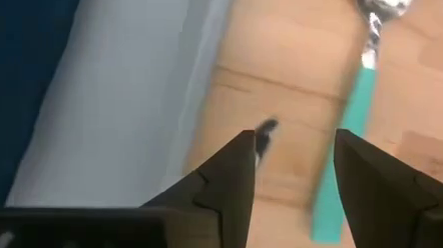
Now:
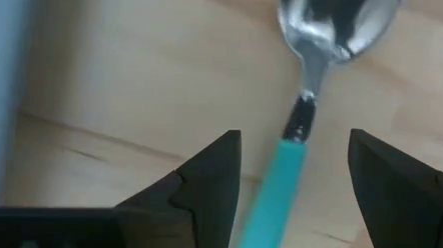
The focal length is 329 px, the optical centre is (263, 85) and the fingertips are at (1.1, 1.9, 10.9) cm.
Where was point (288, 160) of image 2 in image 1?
[367, 81]
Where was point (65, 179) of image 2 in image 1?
[221, 107]
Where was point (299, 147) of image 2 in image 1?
[371, 73]
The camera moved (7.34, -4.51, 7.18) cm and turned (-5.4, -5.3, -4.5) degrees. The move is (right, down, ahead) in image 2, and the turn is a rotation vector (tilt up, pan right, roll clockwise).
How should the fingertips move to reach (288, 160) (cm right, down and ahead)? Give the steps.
Same point in image 1: (367, 81)
Lens distortion: small
Without the rotation = (367, 81) rotated by (5.4, 5.3, 4.5) degrees = (403, 59)
Parallax in x = 403 − 288 = 115 px
Pixels from centre = 403 − 263 = 140 px
Depth = (focal length × move right − pixels from centre × move ahead) ÷ parallax = (329 × 7.34 − 140 × 7.18) ÷ 115 = (2414.86 − 1005.2) ÷ 115 = 1409.66 ÷ 115 = 12.3 cm
Right of the camera = (x − centre x) × depth ÷ focal length = (288 − 263) × 12.3 ÷ 329 = 0.9 cm
Down from the camera = (y − centre y) × depth ÷ focal length = (160 − 85) × 12.3 ÷ 329 = 2.8 cm
From the fingertips = (right, down, depth) − fingertips = (0.9, 2.8, 12.3) − (1.1, 1.9, 10.9) = (-0.2, 0.9, 1.4) cm
If I closed now, would that point be between the fingertips? maybe
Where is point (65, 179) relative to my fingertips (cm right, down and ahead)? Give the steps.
Same point in image 1: (221, 107)
Lens distortion: small
Without the rotation = (221, 107) rotated by (5.4, 5.3, 4.5) degrees = (251, 74)
Parallax in x = 251 − 65 = 186 px
Pixels from centre = 251 − 263 = -12 px
Depth = (focal length × move right − pixels from centre × move ahead) ÷ parallax = (329 × 7.34 − (-12) × 7.18) ÷ 186 = (2414.86 − (-86.16)) ÷ 186 = 2501.02 ÷ 186 = 13.4 cm
Right of the camera ≈ -8.2 cm
Down from the camera ≈ 3.9 cm
From the fingertips = (right, down, depth) − fingertips = (-8.2, 3.9, 13.4) − (1.1, 1.9, 10.9) = (-9.3, 2.0, 2.5) cm
If I closed now, would that point be between the fingertips? no
